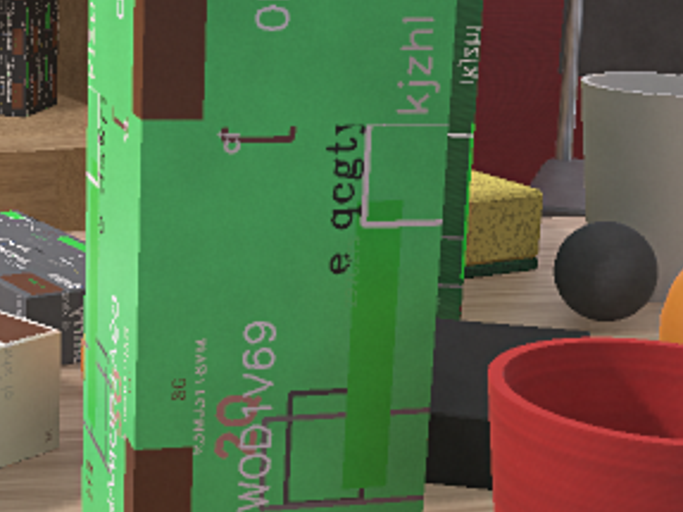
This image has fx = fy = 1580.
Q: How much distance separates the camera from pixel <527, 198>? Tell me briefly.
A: Pixel <527, 198> lies at roughly 762 millimeters from the camera.
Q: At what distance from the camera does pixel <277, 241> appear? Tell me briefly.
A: Along the camera's viewing axis, pixel <277, 241> is 351 millimeters out.
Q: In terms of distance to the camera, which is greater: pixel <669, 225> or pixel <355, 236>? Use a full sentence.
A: Between pixel <669, 225> and pixel <355, 236>, the greater distance from the camera belongs to pixel <669, 225>.
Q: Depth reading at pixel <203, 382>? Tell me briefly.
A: The camera depth at pixel <203, 382> is 354 millimeters.
